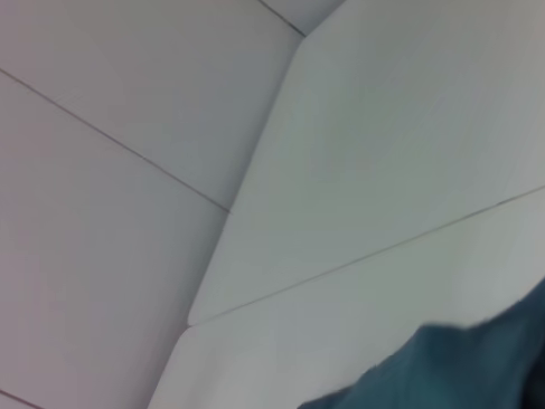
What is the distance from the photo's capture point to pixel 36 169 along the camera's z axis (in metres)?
0.96

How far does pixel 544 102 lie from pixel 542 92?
0.01 metres

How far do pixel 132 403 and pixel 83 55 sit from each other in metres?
0.51

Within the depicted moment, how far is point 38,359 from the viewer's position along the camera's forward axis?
0.92m

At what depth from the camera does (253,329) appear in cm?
76.8

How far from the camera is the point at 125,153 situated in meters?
1.03

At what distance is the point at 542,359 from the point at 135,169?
2.511ft

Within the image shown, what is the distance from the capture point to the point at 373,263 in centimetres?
61.7

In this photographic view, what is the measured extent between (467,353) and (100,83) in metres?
0.78

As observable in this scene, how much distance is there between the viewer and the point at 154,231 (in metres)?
1.03

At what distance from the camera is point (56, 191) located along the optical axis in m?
0.97

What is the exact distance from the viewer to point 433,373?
16.26 inches

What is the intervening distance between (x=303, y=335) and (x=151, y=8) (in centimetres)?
66.3

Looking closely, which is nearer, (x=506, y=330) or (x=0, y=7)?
(x=506, y=330)

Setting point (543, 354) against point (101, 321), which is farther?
point (101, 321)

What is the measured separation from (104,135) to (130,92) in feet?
0.28

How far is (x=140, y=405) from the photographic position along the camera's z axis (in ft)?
3.17

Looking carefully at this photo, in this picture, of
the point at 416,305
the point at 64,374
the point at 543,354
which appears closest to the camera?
the point at 543,354

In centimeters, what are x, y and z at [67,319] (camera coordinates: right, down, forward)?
(-27.8, 15.7, 94.6)

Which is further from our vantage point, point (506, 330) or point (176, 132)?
point (176, 132)

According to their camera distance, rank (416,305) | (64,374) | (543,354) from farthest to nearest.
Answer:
1. (64,374)
2. (416,305)
3. (543,354)

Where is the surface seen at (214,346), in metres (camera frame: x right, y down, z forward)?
(-0.072, 0.177, 0.841)

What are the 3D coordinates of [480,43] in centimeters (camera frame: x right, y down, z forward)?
(20.9, -16.2, 67.5)
